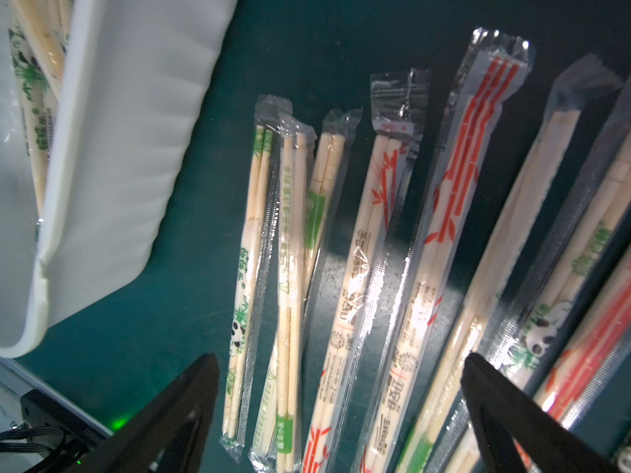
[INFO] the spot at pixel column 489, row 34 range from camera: 9.0 cm
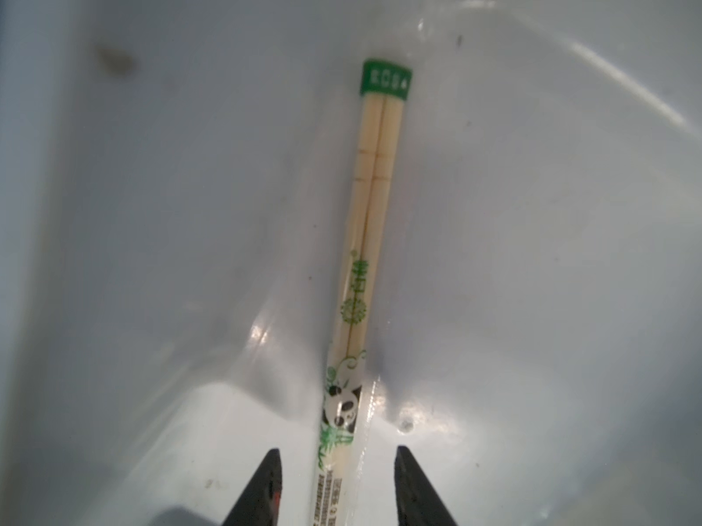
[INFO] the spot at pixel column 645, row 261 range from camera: 8.5 cm
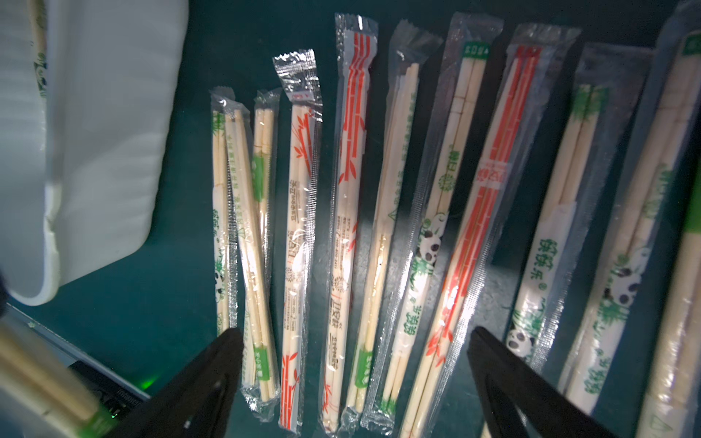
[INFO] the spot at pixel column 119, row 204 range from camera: 16.4 cm
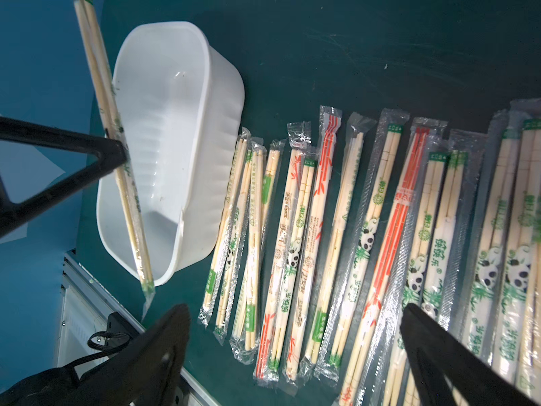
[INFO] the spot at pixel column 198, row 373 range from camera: 30.7 cm
